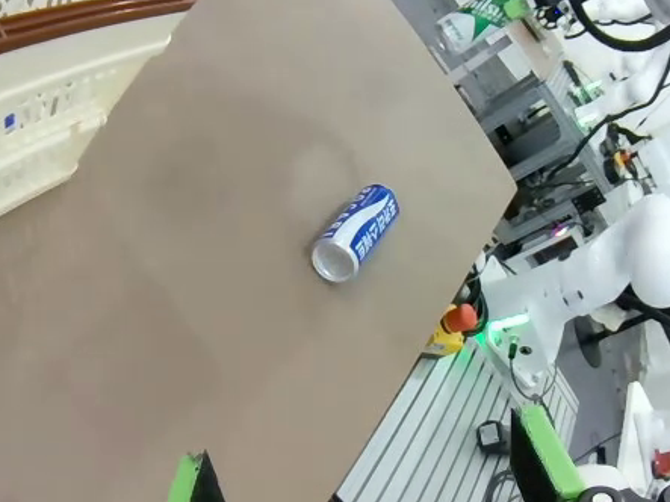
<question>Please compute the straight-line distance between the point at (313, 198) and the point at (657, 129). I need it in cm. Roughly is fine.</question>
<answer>225 cm.</answer>
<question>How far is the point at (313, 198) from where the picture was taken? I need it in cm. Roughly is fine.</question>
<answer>58 cm.</answer>
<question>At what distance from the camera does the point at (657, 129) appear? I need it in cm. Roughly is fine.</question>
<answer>218 cm.</answer>
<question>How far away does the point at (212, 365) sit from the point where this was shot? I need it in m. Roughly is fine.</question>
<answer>0.42 m.</answer>
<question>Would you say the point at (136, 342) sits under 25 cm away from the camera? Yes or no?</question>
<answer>No.</answer>
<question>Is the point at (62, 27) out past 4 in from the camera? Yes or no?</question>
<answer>Yes.</answer>
